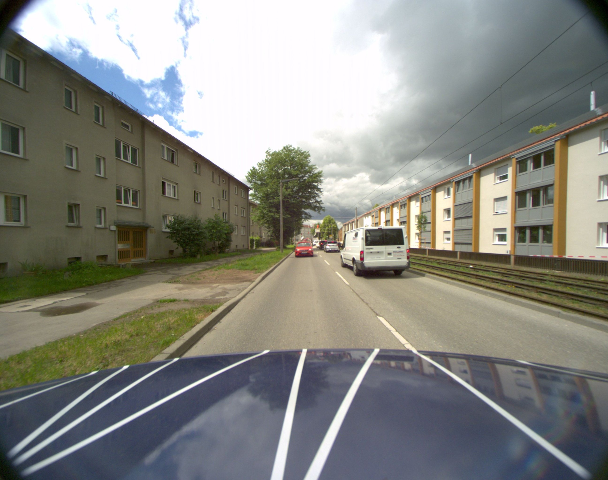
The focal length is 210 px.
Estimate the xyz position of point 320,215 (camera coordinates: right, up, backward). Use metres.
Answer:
(2.45, 4.27, -33.71)

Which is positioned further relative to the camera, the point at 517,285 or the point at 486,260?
the point at 486,260

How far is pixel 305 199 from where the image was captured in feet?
109

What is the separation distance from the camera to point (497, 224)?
18.5 meters

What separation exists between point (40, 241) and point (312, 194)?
28.1 m

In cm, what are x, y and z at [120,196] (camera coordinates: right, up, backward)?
(-1199, 296, -1387)

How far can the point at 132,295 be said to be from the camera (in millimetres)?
6634

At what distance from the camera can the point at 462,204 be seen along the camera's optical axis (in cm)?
2213

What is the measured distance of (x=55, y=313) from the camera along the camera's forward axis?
5.13 m

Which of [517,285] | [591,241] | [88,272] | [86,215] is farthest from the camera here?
[591,241]

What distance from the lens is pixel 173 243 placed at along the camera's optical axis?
1602 centimetres

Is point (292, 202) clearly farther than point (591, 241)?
Yes

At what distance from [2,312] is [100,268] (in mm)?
6541

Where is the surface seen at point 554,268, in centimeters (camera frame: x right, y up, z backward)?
(1111, -118, -953)

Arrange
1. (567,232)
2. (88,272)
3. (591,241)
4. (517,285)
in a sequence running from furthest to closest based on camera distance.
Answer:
(567,232) > (591,241) > (88,272) > (517,285)

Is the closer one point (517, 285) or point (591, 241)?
point (517, 285)

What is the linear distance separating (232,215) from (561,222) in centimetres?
2831

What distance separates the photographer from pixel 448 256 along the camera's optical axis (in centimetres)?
1660

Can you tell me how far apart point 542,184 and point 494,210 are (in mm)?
4434

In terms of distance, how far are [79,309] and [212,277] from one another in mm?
4392

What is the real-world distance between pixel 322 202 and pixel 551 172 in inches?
929

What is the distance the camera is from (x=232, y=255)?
64.8 ft

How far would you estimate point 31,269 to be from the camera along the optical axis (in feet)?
27.4
